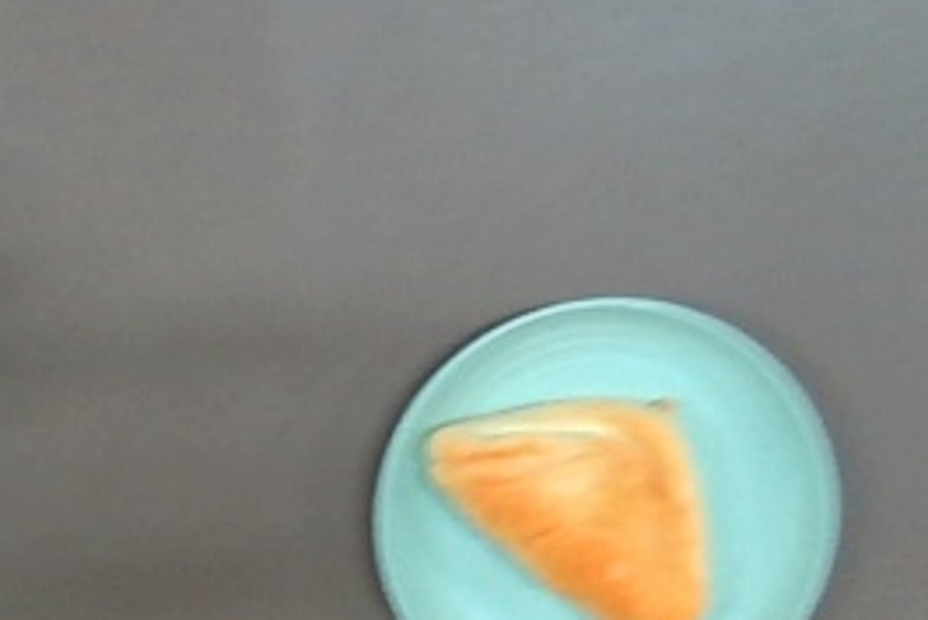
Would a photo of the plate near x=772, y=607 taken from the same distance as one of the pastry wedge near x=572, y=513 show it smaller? no
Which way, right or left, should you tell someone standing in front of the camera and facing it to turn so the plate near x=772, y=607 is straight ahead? left
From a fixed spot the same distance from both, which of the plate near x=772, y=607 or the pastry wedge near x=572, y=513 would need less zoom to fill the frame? the plate
